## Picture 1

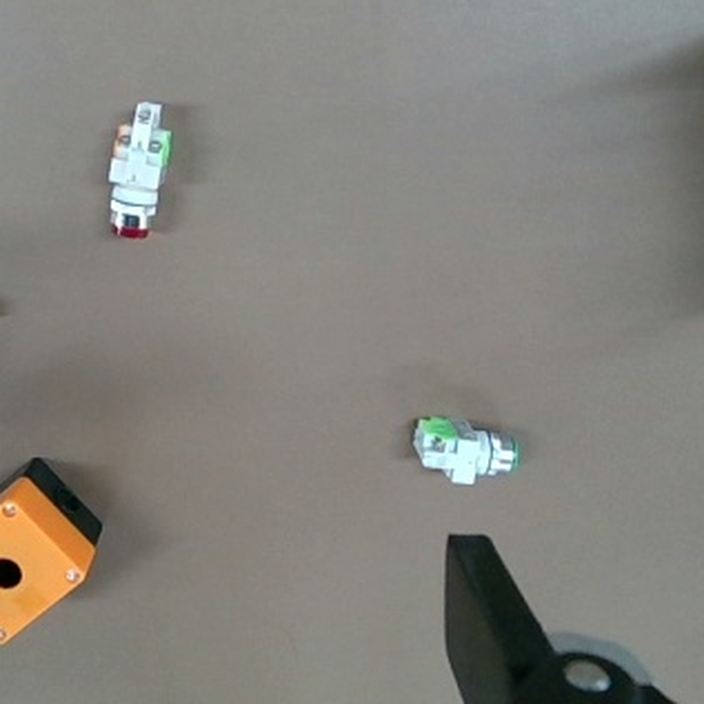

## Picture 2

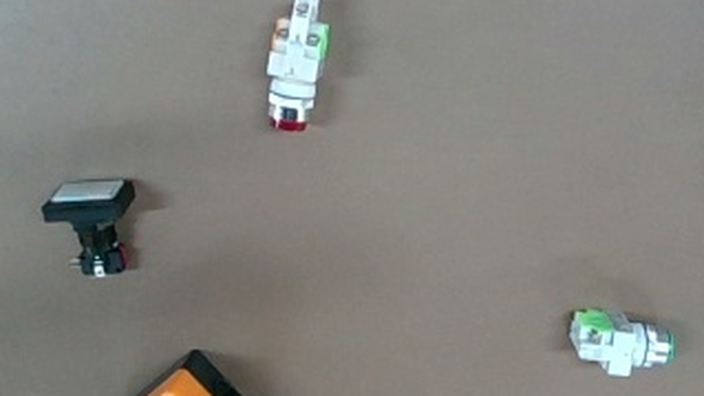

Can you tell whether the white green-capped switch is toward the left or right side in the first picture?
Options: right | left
right

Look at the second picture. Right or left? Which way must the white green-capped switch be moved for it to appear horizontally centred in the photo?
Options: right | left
left

